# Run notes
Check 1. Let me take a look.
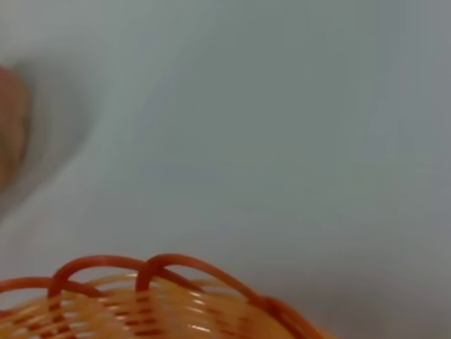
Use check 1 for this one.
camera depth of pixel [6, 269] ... 28.4 centimeters.
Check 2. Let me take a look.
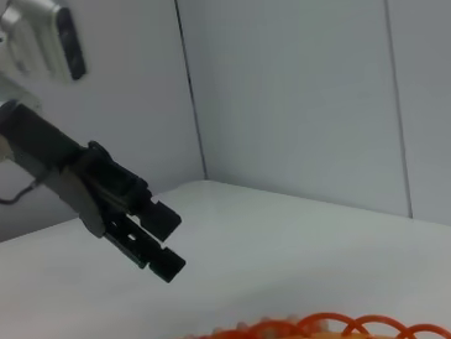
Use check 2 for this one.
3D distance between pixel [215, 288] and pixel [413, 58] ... 27.4 centimeters.
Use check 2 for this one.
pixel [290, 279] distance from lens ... 64.7 centimeters.
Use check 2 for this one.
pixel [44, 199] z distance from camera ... 99.2 centimeters.
